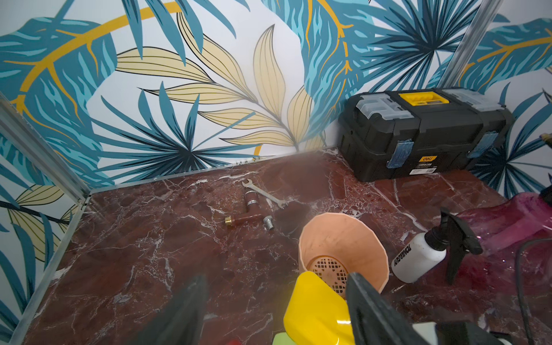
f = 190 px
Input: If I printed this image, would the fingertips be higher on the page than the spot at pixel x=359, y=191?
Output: No
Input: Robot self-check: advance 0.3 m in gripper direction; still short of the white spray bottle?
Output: No
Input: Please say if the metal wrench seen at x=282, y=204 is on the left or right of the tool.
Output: right
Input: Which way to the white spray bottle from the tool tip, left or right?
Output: right
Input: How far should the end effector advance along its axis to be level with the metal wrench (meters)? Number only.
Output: 0.361
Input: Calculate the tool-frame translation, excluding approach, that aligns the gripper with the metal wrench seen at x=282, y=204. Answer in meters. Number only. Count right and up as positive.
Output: (0.019, -0.218)
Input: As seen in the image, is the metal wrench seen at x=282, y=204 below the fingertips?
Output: No
